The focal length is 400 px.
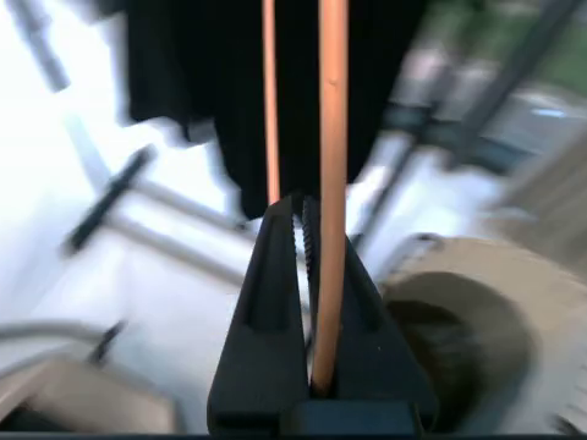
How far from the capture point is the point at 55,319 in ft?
3.41

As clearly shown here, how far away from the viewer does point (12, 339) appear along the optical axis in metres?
0.99

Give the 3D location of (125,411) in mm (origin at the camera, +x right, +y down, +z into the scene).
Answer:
(-331, 376, 744)

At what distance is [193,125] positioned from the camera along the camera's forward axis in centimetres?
56.0

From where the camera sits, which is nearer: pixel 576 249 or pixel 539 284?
pixel 539 284

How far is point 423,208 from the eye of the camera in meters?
1.34

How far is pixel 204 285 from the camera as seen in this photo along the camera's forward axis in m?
1.15

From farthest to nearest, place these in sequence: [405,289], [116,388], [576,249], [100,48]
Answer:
[100,48], [576,249], [405,289], [116,388]

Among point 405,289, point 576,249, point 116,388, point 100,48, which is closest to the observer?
point 116,388

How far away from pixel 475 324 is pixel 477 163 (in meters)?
0.64

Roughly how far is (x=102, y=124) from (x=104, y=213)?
15.21 inches

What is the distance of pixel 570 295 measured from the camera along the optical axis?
77.7 centimetres

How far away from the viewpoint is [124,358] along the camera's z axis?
1.02 meters

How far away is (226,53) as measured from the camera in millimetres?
484

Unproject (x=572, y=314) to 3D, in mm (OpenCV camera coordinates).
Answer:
(525, 179, 778)

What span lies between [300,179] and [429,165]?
33.20 inches

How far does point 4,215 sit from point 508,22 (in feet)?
5.28

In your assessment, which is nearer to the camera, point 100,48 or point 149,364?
point 149,364

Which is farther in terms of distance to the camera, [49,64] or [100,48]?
[100,48]

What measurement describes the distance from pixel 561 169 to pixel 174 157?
3.749ft

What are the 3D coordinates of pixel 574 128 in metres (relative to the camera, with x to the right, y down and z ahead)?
(0.683, -0.223, 1.009)

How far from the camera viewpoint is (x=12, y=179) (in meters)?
1.24

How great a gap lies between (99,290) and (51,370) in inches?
15.01
